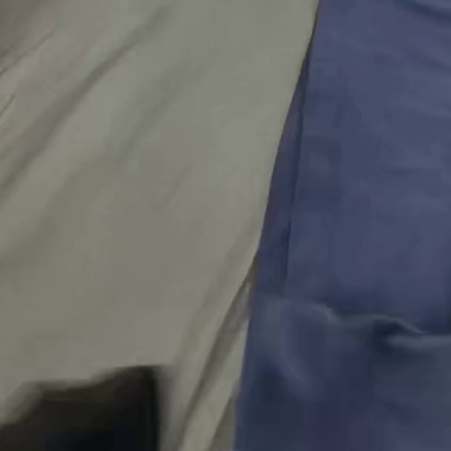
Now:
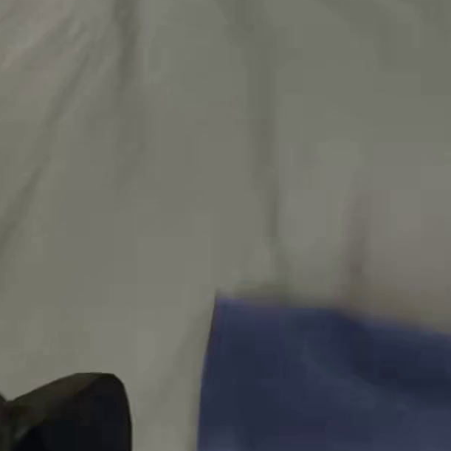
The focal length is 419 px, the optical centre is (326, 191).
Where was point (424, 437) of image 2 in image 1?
[429, 82]
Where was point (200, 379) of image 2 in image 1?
[294, 52]
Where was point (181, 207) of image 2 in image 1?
out of view
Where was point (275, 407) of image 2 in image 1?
[338, 63]
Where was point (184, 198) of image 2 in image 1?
out of view
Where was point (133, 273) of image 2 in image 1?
[252, 16]
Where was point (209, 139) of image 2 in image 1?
out of view
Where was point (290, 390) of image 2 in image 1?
[346, 56]
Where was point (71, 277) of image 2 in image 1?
[213, 21]
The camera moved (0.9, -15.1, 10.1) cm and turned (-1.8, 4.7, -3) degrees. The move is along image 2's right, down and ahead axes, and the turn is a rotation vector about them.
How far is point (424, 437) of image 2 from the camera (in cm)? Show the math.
Same point in image 1: (429, 82)
Lens distortion: too large to triangulate
Depth: about 12.7 cm
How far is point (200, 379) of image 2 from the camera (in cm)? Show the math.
Same point in image 1: (294, 52)
Lens distortion: too large to triangulate
Depth: about 12.7 cm
